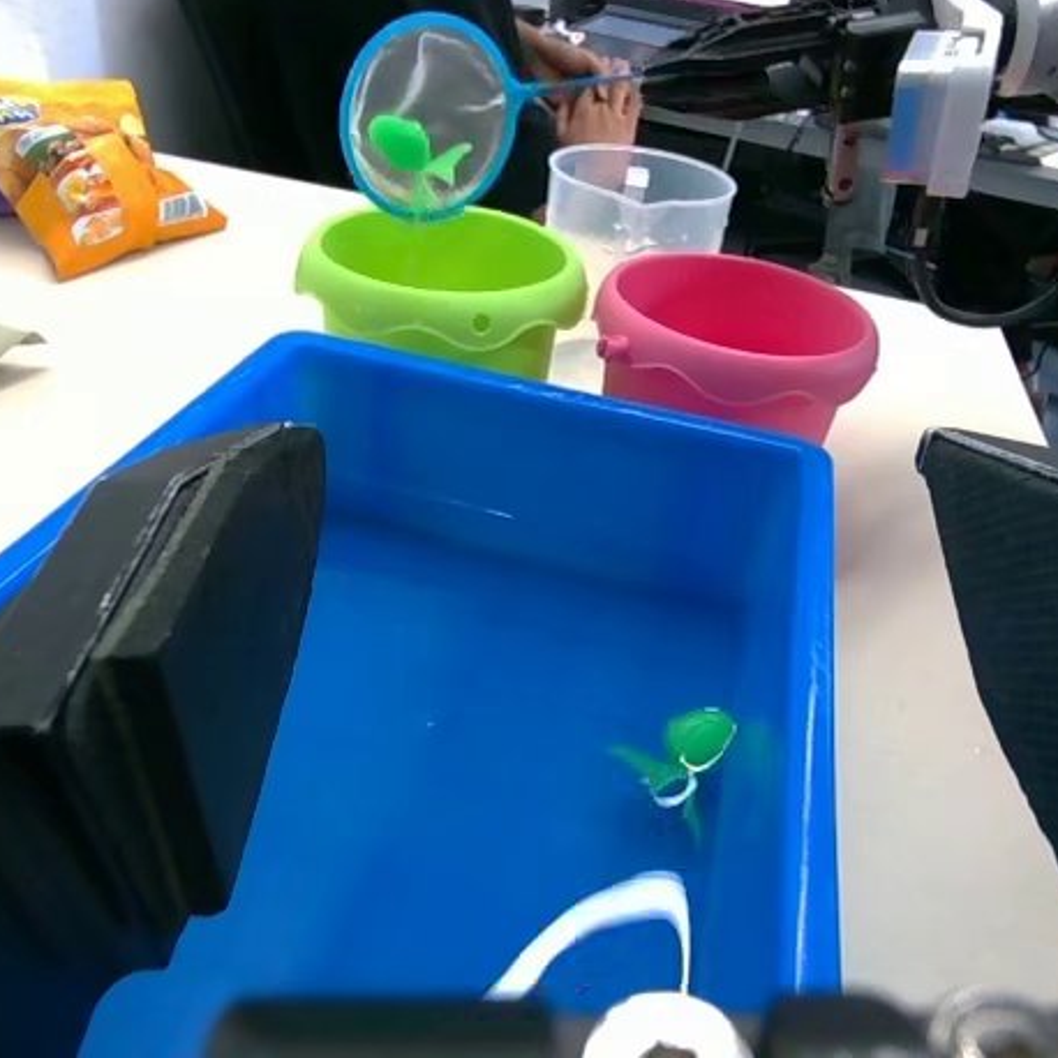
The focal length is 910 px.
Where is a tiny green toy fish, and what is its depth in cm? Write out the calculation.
Location: (405, 144)
Edge pixels: (378, 149), (456, 183)
Size in the image = √((456 - 378)² + (183 - 149)²) = 85 px
Real size ≈ 3.3 cm
Distance = focal length · real size / size in the image = 910 · 3.3 / 85 = 35.3 cm
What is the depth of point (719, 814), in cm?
23.6
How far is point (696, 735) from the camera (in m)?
0.246
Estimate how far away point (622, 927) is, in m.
0.210
